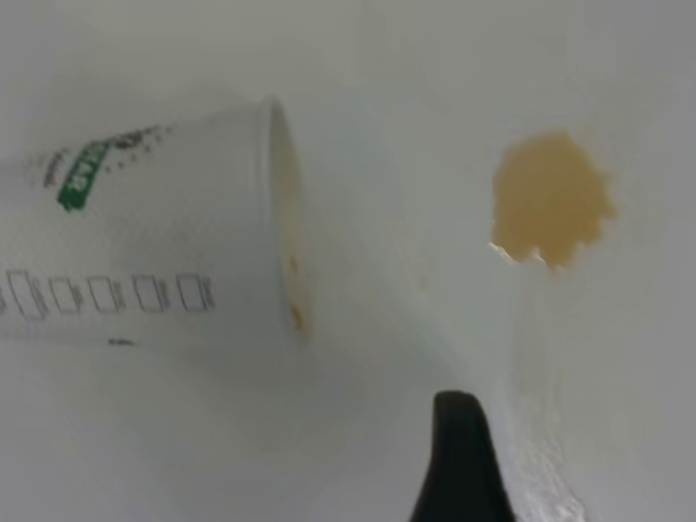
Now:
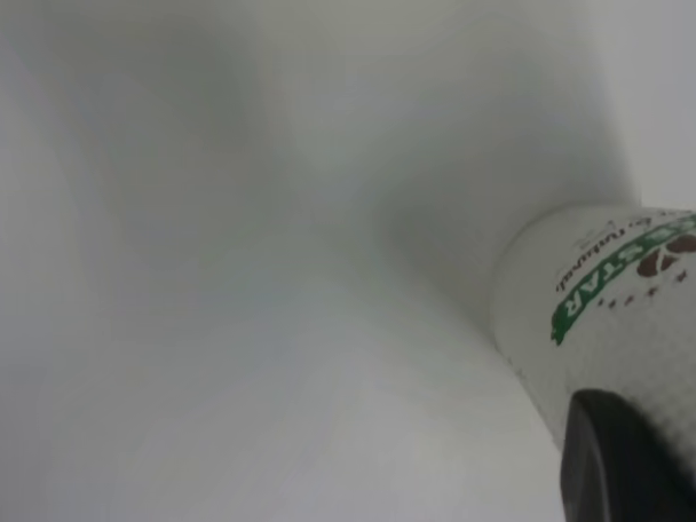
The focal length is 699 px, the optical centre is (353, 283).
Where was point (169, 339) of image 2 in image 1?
[19, 388]
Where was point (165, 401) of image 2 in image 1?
[25, 434]
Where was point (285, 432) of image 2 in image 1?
[120, 442]
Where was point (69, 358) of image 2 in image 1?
out of view
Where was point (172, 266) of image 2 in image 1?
[12, 337]
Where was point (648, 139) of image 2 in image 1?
[337, 171]
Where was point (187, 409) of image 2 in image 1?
[42, 437]
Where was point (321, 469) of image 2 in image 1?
[155, 468]
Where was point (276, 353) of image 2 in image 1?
[98, 383]
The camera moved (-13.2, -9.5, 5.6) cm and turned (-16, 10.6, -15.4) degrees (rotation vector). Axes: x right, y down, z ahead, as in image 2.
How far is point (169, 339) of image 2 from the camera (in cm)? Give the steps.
In image 1: (19, 388)
Lens distortion: small
Without the rotation = (19, 388) rotated by (16, -10.6, 15.4) degrees = (-155, 69)
Disparity in x = -155 − 169 = -324 px
Pixels from centre = -155 − 353 = -508 px
Depth = (focal length × move right − pixels from centre × move ahead) ÷ disparity = (699 × (-13.2) − (-508) × 5.6) ÷ (-324) = (-9226.8 − (-2844.8)) ÷ (-324) = -6382 ÷ (-324) = 19.7 cm
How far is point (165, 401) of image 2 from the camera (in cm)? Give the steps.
In image 1: (25, 434)
Lens distortion: small
Without the rotation = (25, 434) rotated by (16, -10.6, 15.4) degrees = (-153, 123)
Disparity in x = -153 − 165 = -318 px
Pixels from centre = -153 − 353 = -506 px
Depth = (focal length × move right − pixels from centre × move ahead) ÷ disparity = (699 × (-13.2) − (-506) × 5.6) ÷ (-318) = (-9226.8 − (-2833.6)) ÷ (-318) = -6393.2 ÷ (-318) = 20.1 cm
